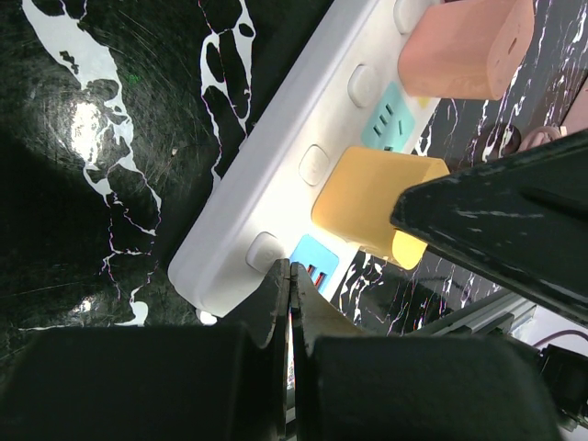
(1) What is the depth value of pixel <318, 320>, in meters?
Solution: 0.085 m
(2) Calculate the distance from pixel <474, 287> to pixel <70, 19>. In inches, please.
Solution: 18.1 in
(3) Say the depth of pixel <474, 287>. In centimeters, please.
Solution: 43.6 cm
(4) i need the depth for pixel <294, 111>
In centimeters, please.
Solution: 14.2 cm
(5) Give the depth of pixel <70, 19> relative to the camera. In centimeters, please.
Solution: 10.6 cm
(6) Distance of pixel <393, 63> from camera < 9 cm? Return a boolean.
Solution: False
